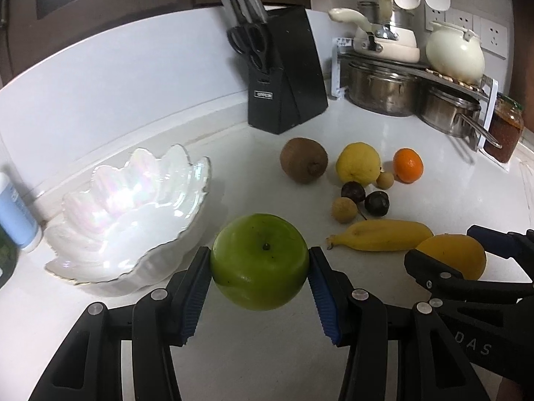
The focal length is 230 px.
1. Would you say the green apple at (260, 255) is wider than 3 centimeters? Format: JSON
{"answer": true}
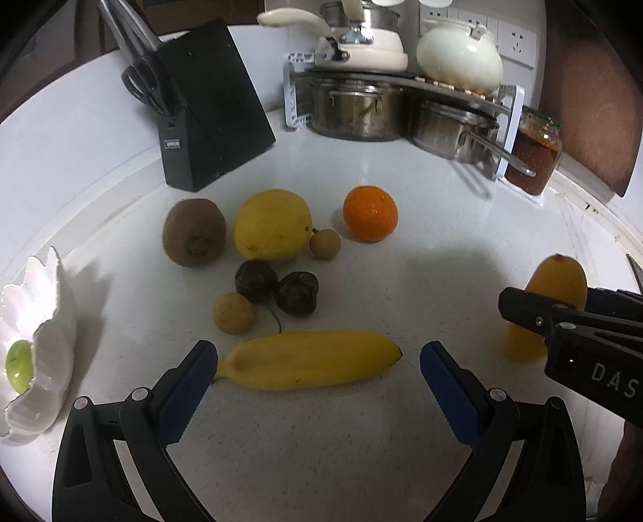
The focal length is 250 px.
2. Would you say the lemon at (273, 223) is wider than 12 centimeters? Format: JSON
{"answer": false}
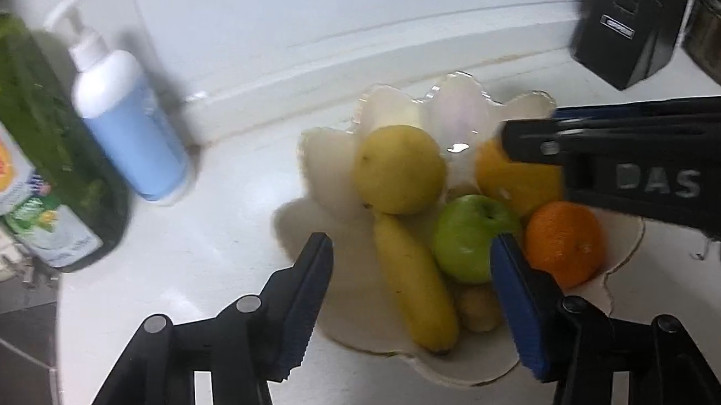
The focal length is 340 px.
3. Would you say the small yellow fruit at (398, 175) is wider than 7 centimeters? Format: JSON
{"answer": false}
